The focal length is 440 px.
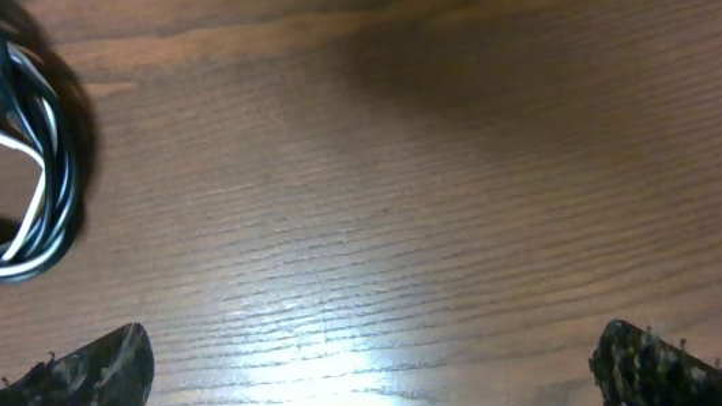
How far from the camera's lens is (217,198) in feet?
0.703

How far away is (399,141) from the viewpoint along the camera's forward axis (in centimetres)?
20.9

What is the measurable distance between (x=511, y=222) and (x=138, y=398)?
170 mm

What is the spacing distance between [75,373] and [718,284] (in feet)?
0.840

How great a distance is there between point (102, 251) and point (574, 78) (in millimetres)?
241

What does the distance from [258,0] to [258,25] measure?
1.1 centimetres

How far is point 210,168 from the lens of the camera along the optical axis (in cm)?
21.3

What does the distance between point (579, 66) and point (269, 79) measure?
0.474ft

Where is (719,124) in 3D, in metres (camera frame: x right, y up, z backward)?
(0.167, 0.036, -0.201)

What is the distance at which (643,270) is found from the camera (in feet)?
0.681

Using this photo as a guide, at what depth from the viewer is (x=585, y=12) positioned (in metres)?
0.200

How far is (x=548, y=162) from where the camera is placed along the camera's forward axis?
0.206 meters

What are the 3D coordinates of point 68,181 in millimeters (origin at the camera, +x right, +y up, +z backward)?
(-137, 10, -208)

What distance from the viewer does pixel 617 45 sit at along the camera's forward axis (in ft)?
0.659

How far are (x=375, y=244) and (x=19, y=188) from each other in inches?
6.98

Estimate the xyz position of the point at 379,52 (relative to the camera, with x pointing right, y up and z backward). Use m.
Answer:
(0.009, 0.070, -0.206)

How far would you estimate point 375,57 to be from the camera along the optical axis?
0.206 metres

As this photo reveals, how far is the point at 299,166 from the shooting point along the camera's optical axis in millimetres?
211
